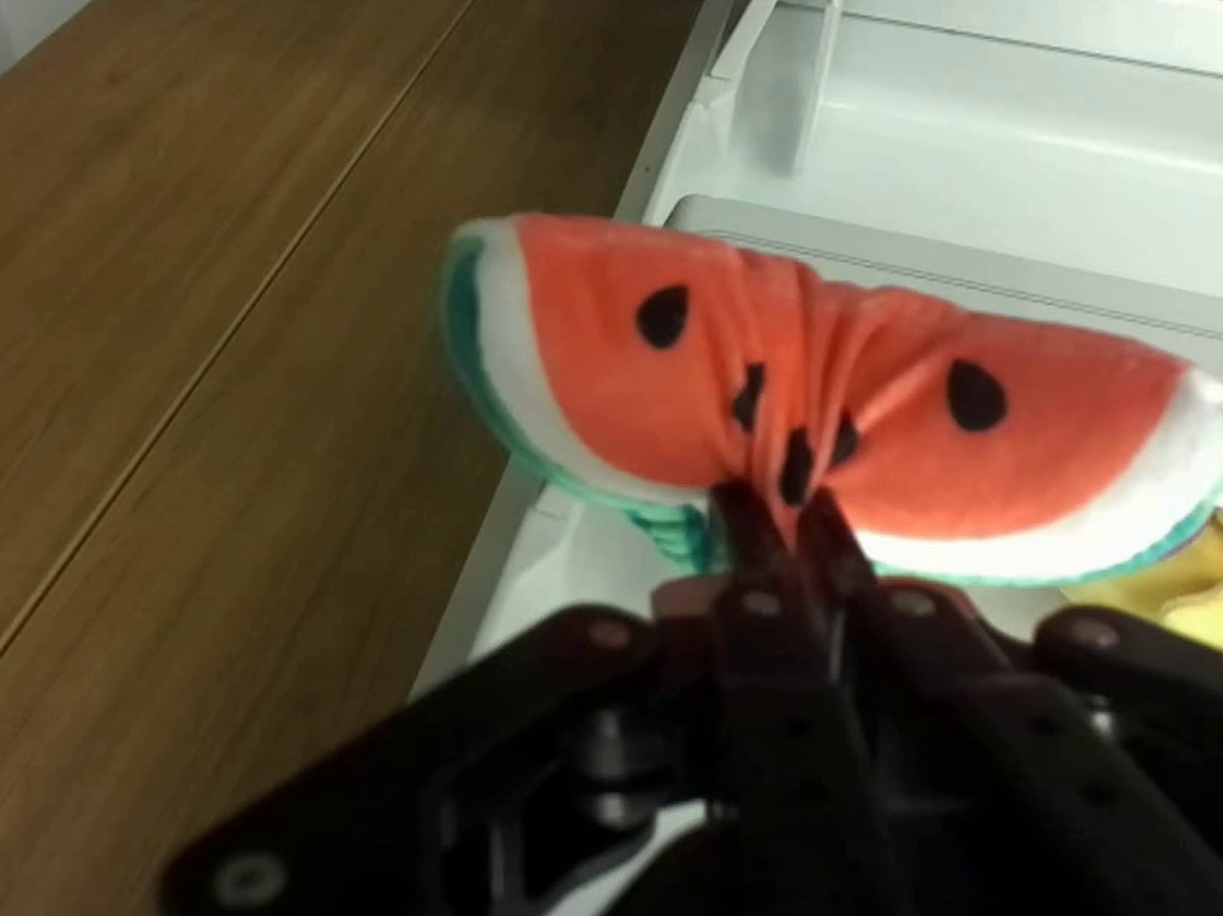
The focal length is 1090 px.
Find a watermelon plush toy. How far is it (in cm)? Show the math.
Pixel: (635, 356)
Endpoints: (446, 343), (1203, 525)
Apparent span = √((1203 - 446)² + (525 - 343)²) = 779 px
Actual span ≈ 11.5 cm
Depth = focal length × actual span / apparent span = 1090 × 11.5 / 779 = 16.1 cm
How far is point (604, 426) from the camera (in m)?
0.164
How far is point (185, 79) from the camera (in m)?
0.993
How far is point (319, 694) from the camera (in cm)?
59.6
